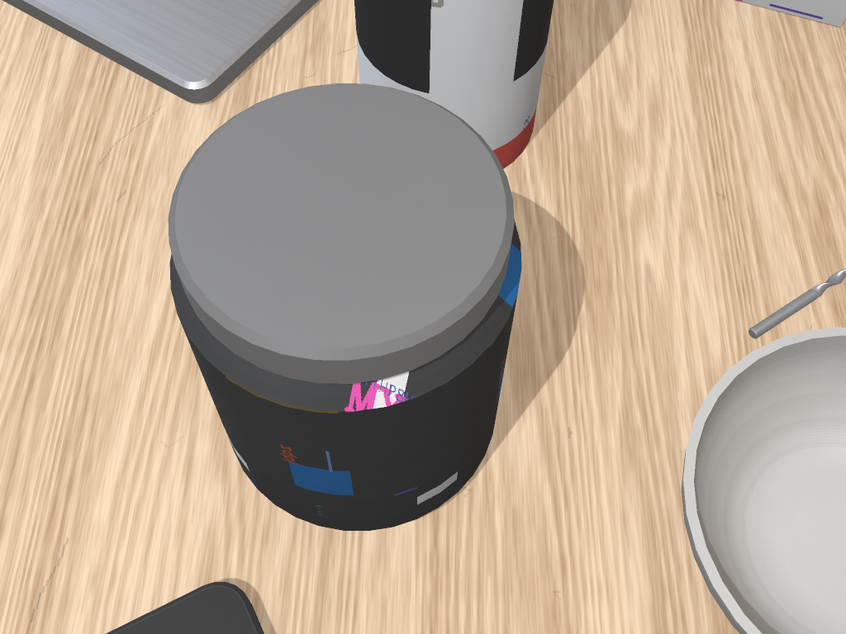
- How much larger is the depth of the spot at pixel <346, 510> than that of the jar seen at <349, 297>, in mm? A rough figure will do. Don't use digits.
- Sixty-five millimetres.
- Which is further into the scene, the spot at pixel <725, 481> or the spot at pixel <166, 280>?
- The spot at pixel <166, 280>.
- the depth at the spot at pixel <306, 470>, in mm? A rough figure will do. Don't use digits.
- Two hundred fifty-one millimetres.
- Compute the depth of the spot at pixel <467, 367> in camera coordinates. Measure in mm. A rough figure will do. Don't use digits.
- Two hundred twenty-three millimetres.
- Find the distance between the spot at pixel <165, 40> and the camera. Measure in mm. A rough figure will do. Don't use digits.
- Three hundred eighty-nine millimetres.
